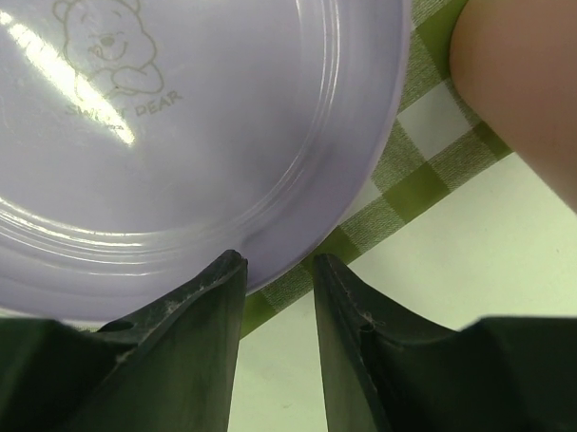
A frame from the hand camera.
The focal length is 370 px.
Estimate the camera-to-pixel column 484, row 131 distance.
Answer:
about 0.162 m
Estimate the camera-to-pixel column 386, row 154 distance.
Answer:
about 0.163 m
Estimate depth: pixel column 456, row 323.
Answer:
about 0.224 m
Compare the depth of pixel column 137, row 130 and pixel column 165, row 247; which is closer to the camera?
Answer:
pixel column 137, row 130
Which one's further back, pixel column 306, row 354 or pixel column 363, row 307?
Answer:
pixel column 306, row 354
